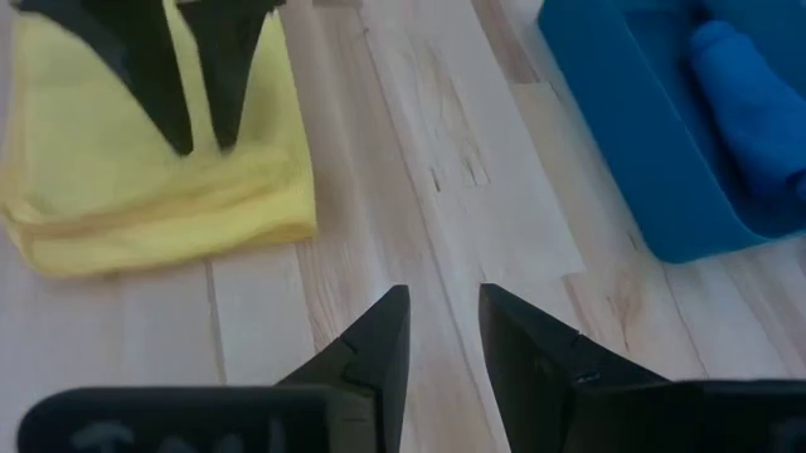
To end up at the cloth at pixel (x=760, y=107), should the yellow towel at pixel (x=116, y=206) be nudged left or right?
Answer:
right
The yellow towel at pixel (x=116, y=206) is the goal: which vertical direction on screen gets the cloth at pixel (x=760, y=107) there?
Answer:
down
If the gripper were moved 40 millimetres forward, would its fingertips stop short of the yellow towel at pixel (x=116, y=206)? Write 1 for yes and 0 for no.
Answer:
1
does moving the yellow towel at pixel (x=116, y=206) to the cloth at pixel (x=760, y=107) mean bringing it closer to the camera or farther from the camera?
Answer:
farther
